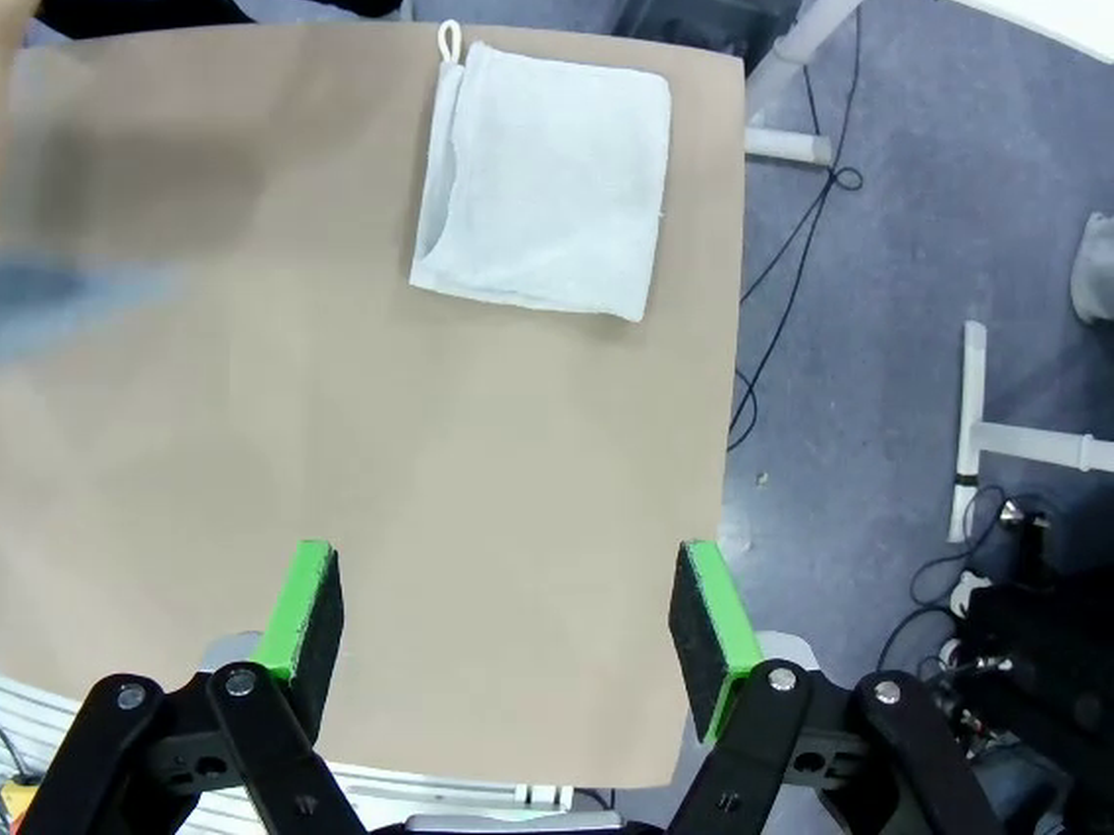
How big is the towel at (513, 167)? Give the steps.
Actual size ≈ 17.2 cm
Opposite edges: (428, 156), (662, 187)
Size in the image = √((662 − 428)² + (187 − 156)²) = 236 px
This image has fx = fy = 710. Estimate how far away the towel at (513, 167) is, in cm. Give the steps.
Depth = focal length × actual size ÷ size in the image = 710 × 17.2 ÷ 236 = 51.7 cm
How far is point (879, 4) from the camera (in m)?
1.37
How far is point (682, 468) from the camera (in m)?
0.51
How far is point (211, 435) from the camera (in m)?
0.52
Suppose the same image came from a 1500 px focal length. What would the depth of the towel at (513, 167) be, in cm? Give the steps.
Depth = focal length × actual size ÷ size in the image = 1500 × 17.2 ÷ 236 = 109.3 cm
